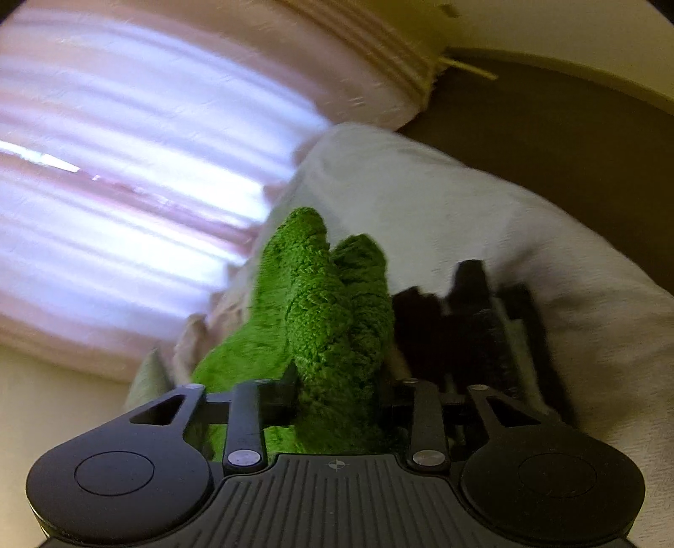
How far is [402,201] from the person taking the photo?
48.1cm

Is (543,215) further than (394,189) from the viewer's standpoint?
No

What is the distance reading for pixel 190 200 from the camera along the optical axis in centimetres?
139.6

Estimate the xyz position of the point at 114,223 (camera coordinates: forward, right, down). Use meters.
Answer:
(1.295, -1.172, -0.347)

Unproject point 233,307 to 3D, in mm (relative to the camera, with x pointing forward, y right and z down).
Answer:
(985, -348, 56)

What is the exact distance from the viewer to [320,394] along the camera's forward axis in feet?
0.330

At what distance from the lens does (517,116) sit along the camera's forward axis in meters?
0.974

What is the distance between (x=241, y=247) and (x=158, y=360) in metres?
0.903

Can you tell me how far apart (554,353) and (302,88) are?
147.8cm

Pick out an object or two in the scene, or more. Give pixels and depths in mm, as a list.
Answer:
- sheer pink curtains (127, 169): 1161 mm

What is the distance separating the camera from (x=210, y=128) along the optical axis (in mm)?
1217

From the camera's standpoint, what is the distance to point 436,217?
422 mm

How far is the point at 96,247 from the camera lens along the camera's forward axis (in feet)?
4.352

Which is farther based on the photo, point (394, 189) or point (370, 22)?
point (370, 22)

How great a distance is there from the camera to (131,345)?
5.835 feet

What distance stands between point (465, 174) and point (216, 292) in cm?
168.5

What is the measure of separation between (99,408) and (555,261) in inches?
100.27

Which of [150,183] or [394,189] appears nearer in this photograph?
[394,189]
